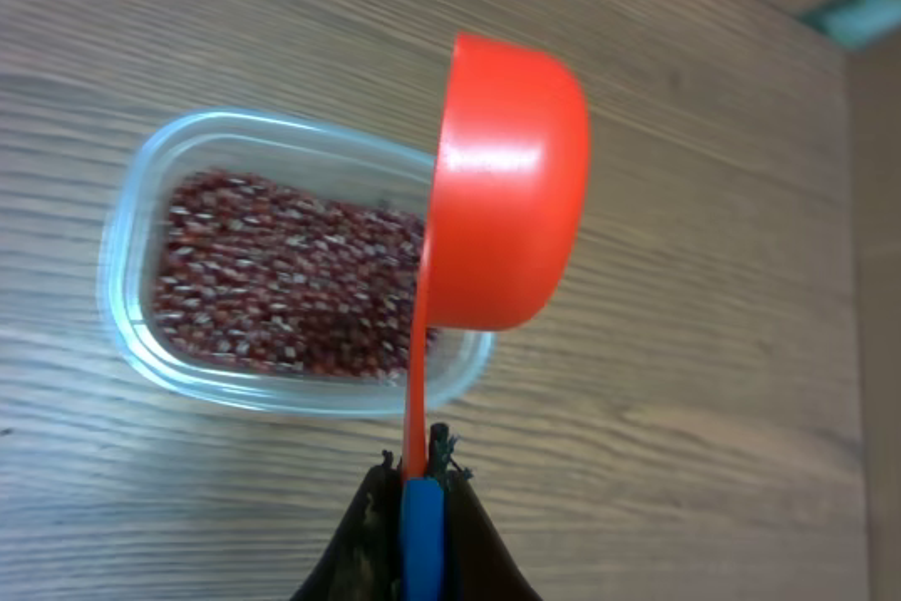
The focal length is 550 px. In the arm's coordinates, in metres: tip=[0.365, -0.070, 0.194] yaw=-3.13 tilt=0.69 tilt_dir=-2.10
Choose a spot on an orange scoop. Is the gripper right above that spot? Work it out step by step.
Orange scoop: pixel (513, 151)
Spot straight below the gripper: (278, 417)
Gap right in the image ≈ 0.014 m
Gap up in the image ≈ 0.064 m
Image right, in the arm's axes = (cos(yaw), sin(yaw)) = (cos(-3.13), sin(-3.13)) = (-1.000, -0.012)
Image up, in the arm's axes = (-sin(yaw), cos(yaw)) = (0.012, -1.000)
Move = gap right × image right + gap up × image up = 0.014 × (-1.000, -0.012) + 0.064 × (0.012, -1.000) = (-0.013, -0.064) m
Goal = tip + move = (0.365, -0.070) + (-0.013, -0.064) = (0.352, -0.134) m
Length of the move = √((-0.013)² + (-0.064)²) = 0.065 m
Lined up (within 0.02 m)? 0.065 ≥ 0.02, so no
